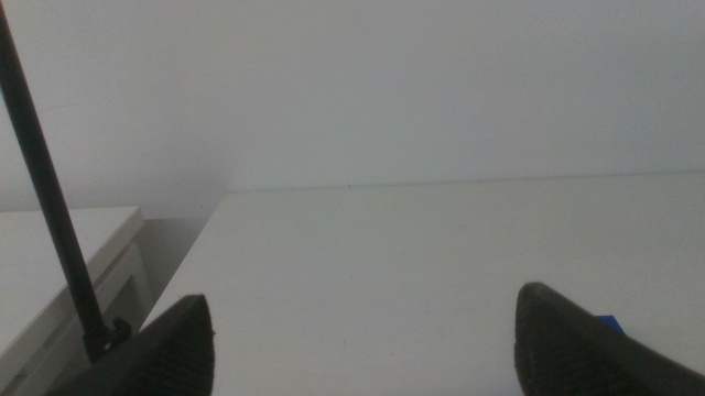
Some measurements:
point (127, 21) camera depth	57 cm
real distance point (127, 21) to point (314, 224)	31 cm
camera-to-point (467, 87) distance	58 cm
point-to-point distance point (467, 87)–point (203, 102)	32 cm
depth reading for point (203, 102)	61 cm
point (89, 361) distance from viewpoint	49 cm
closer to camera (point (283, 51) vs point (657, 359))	Point (657, 359)
